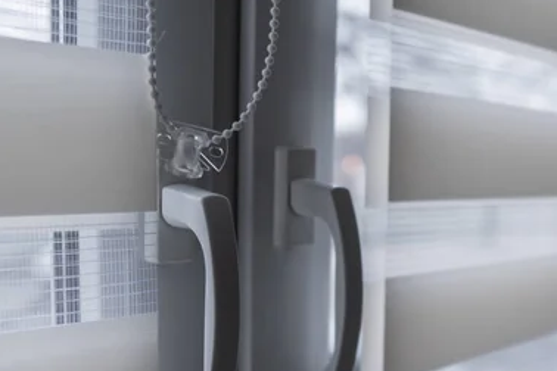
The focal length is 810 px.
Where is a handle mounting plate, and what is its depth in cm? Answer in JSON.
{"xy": [282, 196], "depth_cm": 53.4}
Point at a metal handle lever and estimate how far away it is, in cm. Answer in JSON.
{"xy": [217, 286], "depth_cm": 44.8}
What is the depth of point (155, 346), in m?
0.508
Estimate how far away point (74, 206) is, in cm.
46.4
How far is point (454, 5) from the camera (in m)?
0.630
